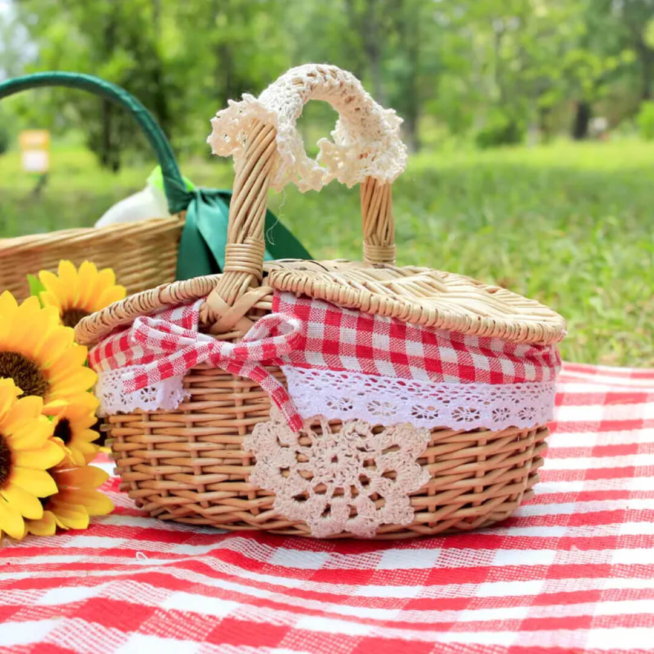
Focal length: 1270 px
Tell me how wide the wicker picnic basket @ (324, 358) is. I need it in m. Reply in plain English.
Measured across, the wicker picnic basket @ (324, 358) comes to 0.274 m.
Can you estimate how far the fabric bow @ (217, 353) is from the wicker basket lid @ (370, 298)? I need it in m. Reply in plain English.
From the wicker basket lid @ (370, 298) to the fabric bow @ (217, 353) it is 0.102 m.
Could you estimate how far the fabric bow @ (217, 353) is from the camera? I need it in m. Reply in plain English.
The fabric bow @ (217, 353) sits 0.796 m from the camera.
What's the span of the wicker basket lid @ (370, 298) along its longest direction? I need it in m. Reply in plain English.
Measured along its longest side, the wicker basket lid @ (370, 298) is about 0.313 m.
